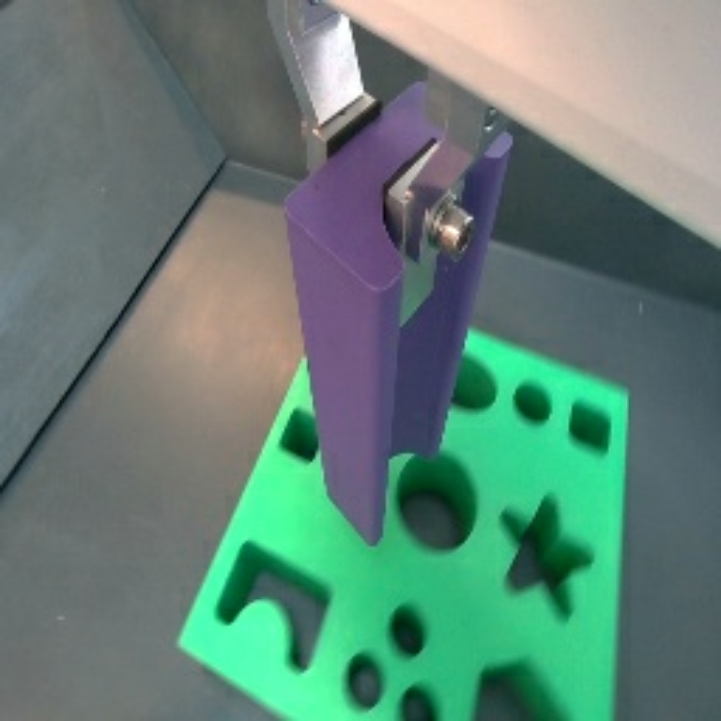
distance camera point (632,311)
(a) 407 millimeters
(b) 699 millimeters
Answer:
a
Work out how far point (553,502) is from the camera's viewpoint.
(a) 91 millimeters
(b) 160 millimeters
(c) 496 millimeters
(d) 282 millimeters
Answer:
d
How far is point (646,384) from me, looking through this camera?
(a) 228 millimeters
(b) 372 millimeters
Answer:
b
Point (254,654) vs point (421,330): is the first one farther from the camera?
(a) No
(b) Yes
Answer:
b
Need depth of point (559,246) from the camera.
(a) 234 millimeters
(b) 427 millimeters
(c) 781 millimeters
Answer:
b
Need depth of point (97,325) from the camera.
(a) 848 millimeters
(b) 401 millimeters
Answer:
b
